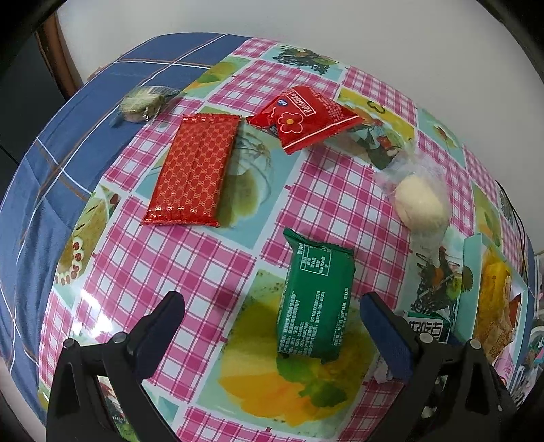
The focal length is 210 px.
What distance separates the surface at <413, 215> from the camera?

14.4 centimetres

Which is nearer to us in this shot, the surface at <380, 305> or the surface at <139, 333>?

the surface at <139, 333>

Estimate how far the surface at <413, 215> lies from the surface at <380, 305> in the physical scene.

9.9 centimetres

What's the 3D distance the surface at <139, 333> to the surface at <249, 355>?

8.1 centimetres

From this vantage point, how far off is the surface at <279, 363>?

12.3 centimetres

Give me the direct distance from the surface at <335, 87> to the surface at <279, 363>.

30.2 centimetres

